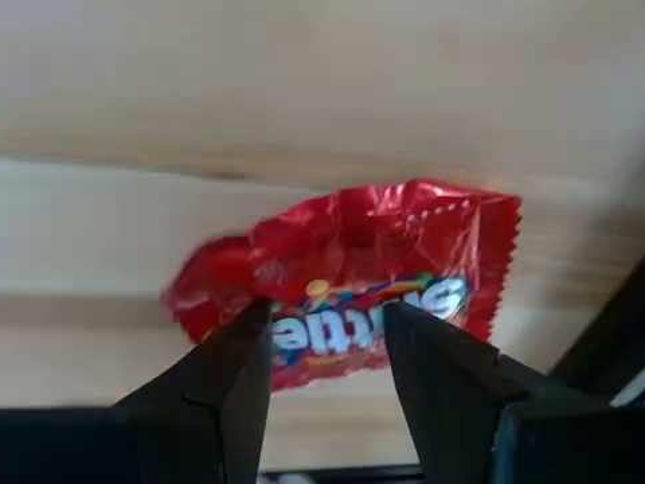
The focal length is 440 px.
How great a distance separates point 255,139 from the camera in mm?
87

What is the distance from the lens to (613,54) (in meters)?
0.089

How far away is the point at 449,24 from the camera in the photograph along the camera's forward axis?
0.263ft

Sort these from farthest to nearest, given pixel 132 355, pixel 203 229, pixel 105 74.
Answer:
pixel 132 355 > pixel 203 229 > pixel 105 74

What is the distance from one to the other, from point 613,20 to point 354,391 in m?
0.121

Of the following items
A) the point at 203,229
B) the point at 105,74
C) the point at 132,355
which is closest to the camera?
the point at 105,74

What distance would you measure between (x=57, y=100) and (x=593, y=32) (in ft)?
0.331

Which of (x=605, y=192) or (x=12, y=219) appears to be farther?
(x=605, y=192)

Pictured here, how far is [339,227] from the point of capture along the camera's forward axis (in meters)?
0.102

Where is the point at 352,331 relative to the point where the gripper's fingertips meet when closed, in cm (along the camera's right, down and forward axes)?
(0.4, 0.6, 1.2)

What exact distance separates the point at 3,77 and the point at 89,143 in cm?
1.7

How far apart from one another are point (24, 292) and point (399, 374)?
9.0 cm

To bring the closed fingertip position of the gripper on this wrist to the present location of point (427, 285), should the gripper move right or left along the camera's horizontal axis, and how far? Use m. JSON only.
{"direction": "right", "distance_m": 0.024}

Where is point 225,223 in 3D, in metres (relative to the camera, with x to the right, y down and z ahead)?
(-0.022, -0.004, 0.098)

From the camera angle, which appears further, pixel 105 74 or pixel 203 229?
pixel 203 229

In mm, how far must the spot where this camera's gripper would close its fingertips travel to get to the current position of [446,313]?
33

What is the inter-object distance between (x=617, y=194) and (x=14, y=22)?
13.4 cm

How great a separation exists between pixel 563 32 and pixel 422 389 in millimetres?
73

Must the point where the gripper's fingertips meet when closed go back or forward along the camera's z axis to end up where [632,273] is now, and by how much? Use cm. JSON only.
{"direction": "forward", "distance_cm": 2.4}

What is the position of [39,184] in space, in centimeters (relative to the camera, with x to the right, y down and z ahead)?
(-5.7, -1.2, 8.4)

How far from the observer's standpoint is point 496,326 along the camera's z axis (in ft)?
0.456

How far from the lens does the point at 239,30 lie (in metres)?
0.074

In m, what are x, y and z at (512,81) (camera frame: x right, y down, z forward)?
(0.038, -0.032, 0.089)

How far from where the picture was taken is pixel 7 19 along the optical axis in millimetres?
67

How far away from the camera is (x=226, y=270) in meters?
0.104

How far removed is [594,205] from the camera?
11.4 cm
